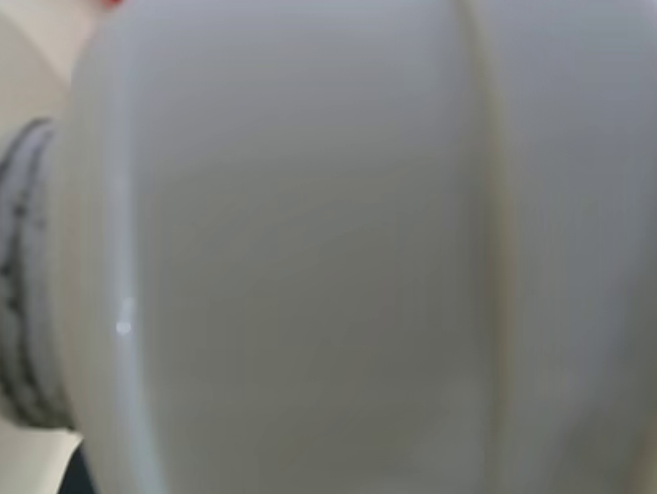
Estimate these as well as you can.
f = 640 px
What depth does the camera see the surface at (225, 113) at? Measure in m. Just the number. 0.057
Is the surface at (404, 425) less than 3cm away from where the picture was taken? No
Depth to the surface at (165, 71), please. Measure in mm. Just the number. 59
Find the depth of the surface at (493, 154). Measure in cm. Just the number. 5.5
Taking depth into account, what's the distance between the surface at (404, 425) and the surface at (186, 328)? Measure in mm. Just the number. 21
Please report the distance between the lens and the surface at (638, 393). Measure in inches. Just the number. 2.3
